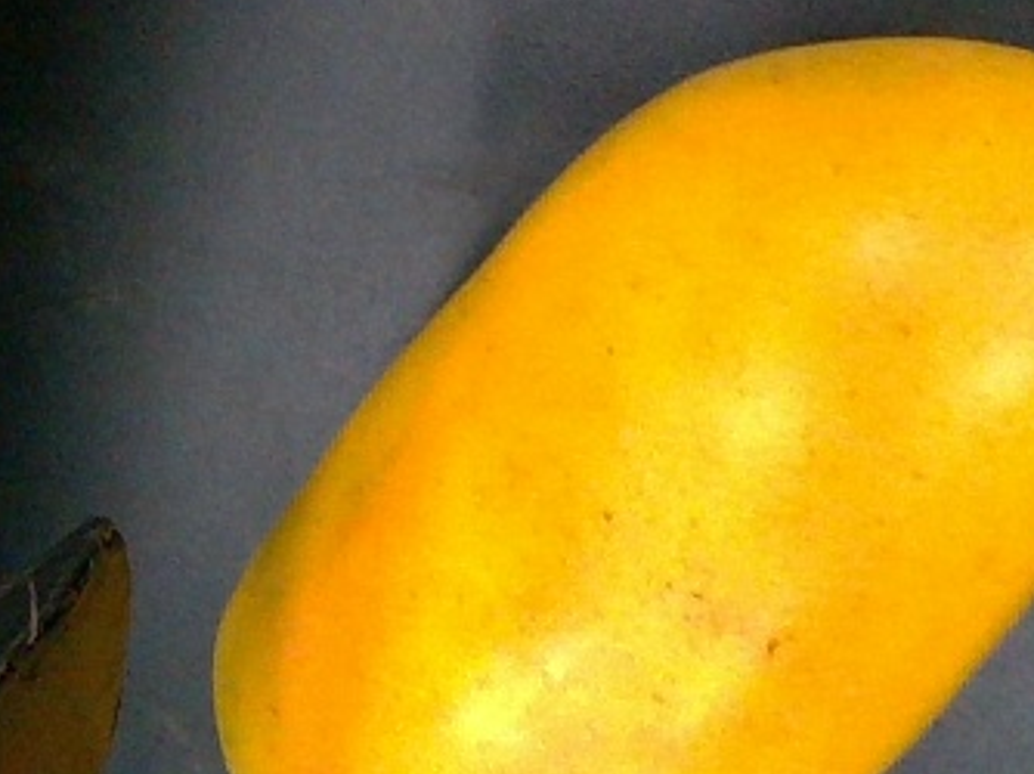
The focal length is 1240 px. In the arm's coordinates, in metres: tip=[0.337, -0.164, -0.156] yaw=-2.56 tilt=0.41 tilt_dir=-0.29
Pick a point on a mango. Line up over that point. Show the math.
Mango: pixel (756, 478)
Spot straight below the gripper: (630, 573)
Offset right in the image ≈ 0.009 m
Offset up in the image ≈ 0.008 m
Image right, in the arm's axes = (cos(yaw), sin(yaw)) = (cos(-2.56), sin(-2.56)) = (-0.836, -0.549)
Image up, in the arm's axes = (-sin(yaw), cos(yaw)) = (0.549, -0.836)
Move = offset right × image right + offset up × image up = 0.009 × (-0.836, -0.549) + 0.008 × (0.549, -0.836) = (-0.003, -0.012) m
Goal = tip + move = (0.337, -0.164) + (-0.003, -0.012) = (0.334, -0.176) m
Length of the move = √((-0.003)² + (-0.012)²) = 0.012 m
Lined up to begin with (within 0.02 m)? 0.012 < 0.02, so yes
